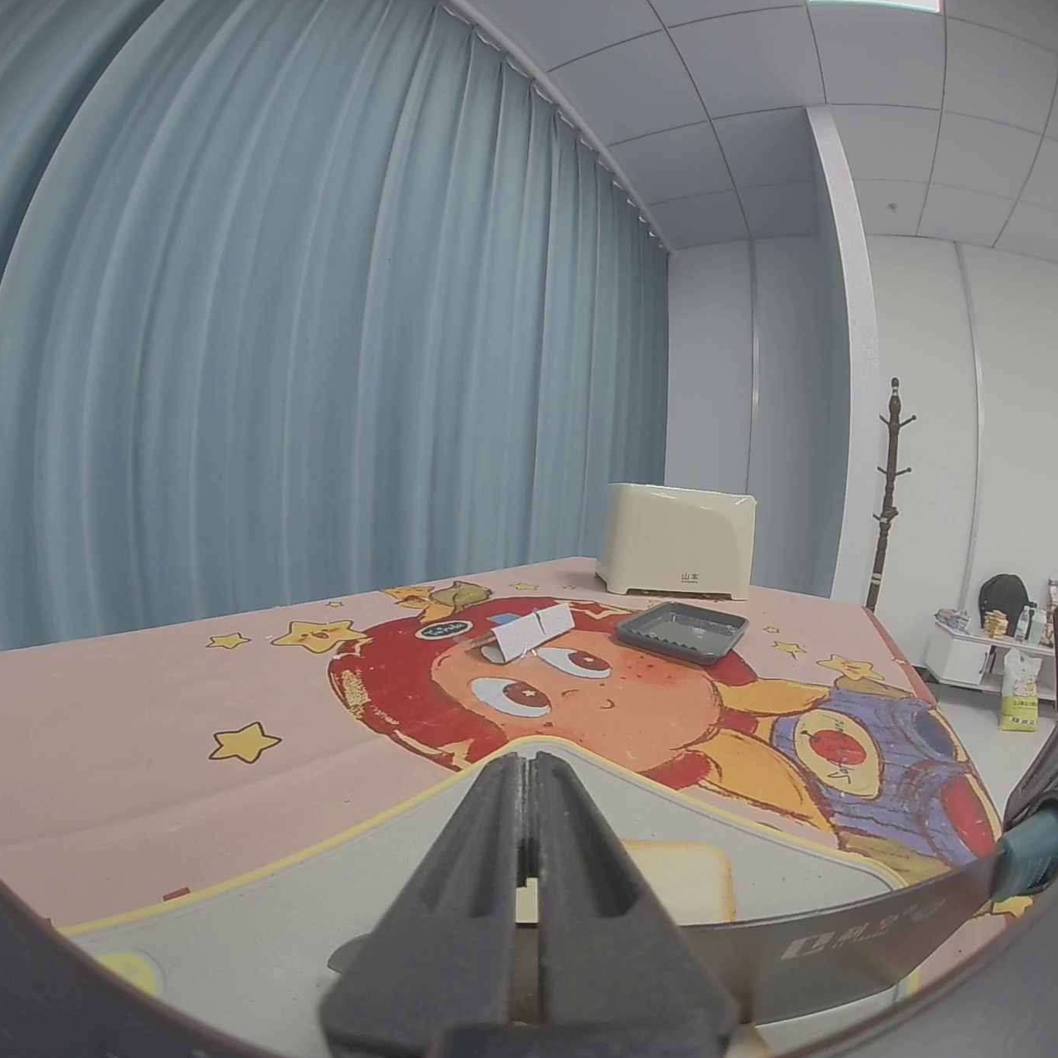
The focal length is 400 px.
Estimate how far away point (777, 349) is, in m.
2.159
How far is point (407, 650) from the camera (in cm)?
32.4
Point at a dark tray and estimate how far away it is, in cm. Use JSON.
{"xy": [712, 632], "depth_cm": 40.0}
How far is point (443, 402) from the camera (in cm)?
117.4
